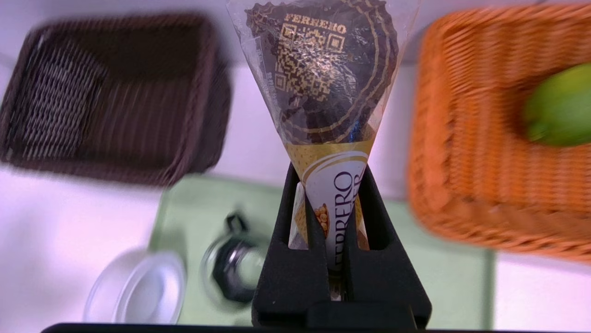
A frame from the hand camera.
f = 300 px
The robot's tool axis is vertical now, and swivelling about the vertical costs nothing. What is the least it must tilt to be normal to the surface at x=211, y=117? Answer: 71°
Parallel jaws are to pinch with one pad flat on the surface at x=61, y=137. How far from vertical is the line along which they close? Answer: 77°
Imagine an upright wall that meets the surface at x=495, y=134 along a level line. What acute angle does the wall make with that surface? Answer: 90°
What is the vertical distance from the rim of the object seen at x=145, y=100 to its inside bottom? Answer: 0.099 m
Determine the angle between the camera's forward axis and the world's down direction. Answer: 23°
